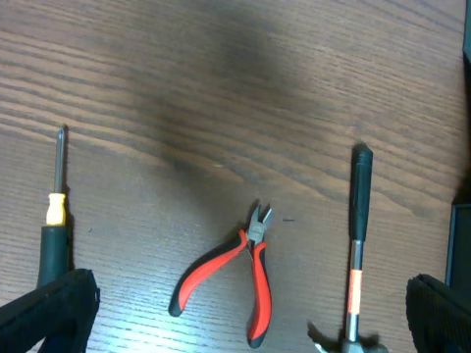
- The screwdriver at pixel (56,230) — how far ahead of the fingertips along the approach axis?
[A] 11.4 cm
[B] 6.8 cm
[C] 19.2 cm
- [A] 11.4 cm
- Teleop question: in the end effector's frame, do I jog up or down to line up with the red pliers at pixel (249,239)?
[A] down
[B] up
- [A] down
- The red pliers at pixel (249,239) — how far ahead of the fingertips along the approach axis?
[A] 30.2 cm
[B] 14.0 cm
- [B] 14.0 cm
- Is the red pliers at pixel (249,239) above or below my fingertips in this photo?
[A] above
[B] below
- [A] above
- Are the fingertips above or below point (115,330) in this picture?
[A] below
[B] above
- [B] above
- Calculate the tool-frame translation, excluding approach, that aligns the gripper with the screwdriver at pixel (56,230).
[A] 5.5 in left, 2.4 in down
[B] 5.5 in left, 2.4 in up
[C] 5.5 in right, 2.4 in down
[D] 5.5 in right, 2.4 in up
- [A] 5.5 in left, 2.4 in down
